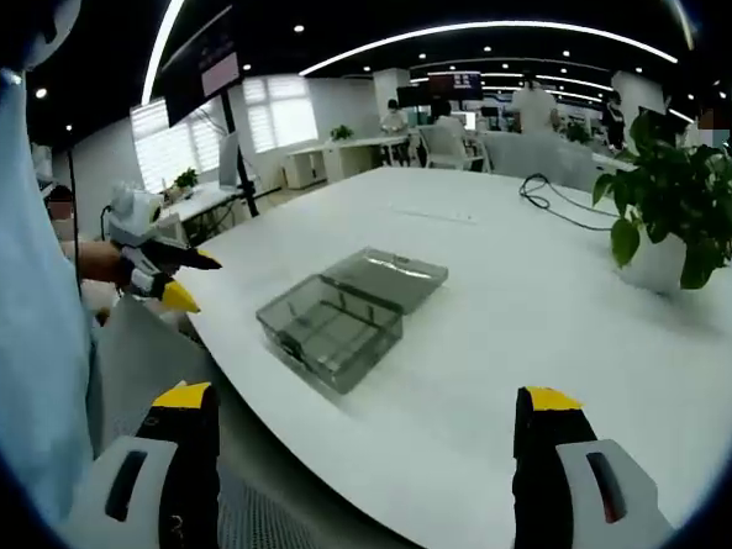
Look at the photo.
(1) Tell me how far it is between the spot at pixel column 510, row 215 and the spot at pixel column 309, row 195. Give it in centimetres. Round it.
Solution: Looks like 78 centimetres.
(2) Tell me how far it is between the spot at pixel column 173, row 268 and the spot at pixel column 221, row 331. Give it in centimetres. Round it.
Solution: Looks like 13 centimetres.
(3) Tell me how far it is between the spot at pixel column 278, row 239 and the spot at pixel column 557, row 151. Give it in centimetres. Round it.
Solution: Looks like 126 centimetres.
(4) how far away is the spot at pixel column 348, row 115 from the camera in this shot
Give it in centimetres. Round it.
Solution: 535 centimetres from the camera.
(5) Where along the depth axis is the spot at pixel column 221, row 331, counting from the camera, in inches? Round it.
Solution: Around 15 inches.
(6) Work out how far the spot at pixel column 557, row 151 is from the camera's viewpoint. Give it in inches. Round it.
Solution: About 35 inches from the camera.
